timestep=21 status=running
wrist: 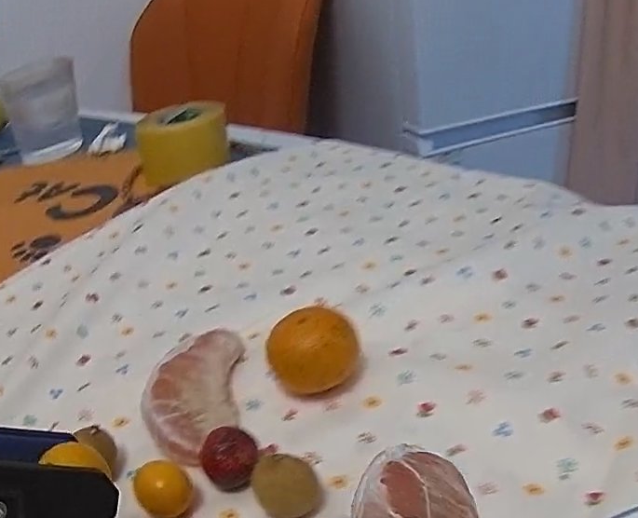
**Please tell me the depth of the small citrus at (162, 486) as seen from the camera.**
around 266 mm

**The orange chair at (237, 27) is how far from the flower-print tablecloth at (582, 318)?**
around 996 mm

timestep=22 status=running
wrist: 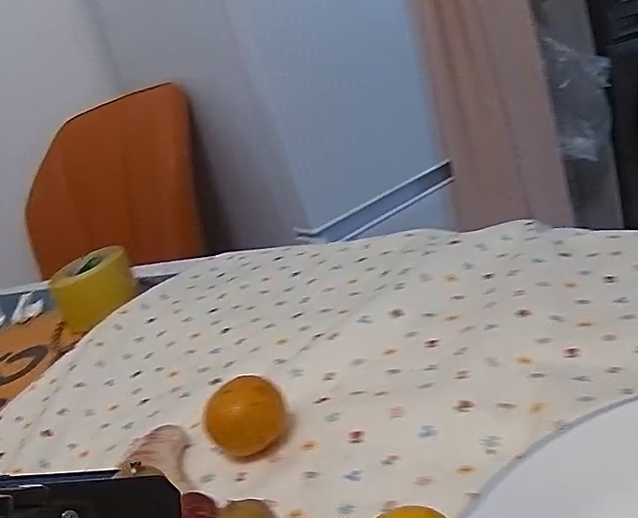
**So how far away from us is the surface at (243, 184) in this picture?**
around 1206 mm

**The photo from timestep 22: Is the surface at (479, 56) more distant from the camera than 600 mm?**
yes

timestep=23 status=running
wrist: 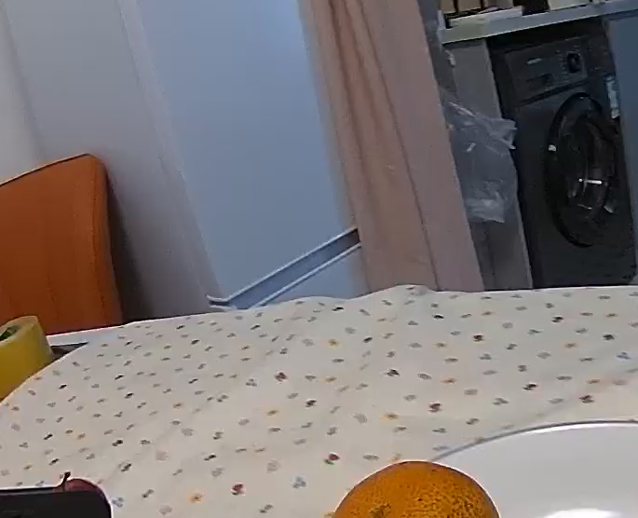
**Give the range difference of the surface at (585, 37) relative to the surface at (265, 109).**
around 629 mm

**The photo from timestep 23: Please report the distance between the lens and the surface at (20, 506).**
around 186 mm

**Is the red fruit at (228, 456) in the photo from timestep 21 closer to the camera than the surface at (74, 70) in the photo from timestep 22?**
yes

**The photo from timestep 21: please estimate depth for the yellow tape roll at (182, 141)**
around 575 mm

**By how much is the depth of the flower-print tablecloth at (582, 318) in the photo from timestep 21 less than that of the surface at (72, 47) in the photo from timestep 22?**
1026 mm

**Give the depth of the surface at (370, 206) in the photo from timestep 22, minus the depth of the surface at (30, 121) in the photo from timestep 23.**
-242 mm

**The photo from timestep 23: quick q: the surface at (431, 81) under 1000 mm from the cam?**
no

